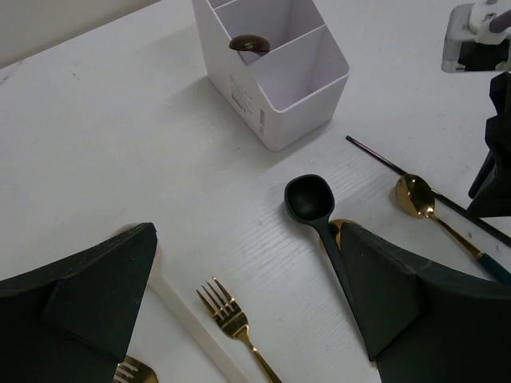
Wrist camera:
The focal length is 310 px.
The left/right gap between the gripper fingers and the chopstick seen at (497,234) measures 0.243 m to the right.
The off-center distance of the black spoon seen at (245,43) from the gripper centerline is 0.003 m to the left.
Along the tool axis, the chopstick seen at (497,234) sits beyond the tool tip by 0.080 m.
The gap from the gripper tips to the gold fork seen at (229,317) is around 0.149 m.
